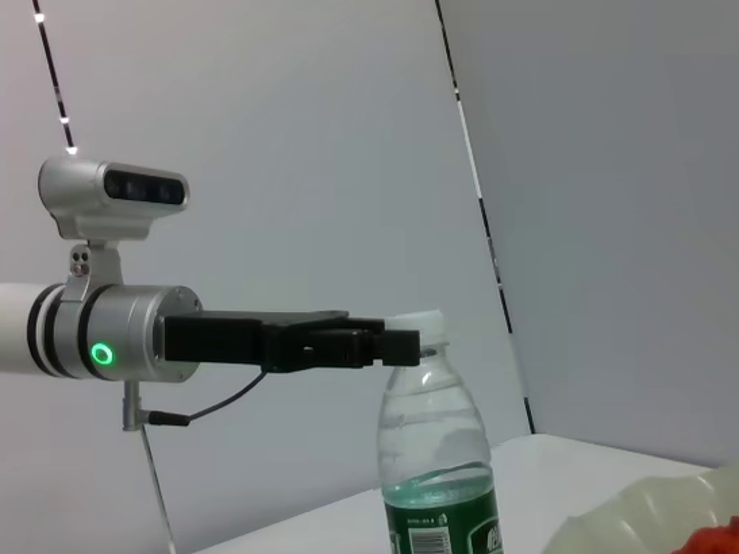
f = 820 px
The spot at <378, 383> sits 0.881 m from the camera.
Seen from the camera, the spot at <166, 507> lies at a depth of 0.811 m.
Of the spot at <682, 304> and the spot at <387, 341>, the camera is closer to the spot at <387, 341>.
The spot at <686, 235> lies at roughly 0.653 m from the camera.
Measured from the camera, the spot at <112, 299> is 0.492 m away.
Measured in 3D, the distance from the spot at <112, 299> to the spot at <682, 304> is 0.449 m.
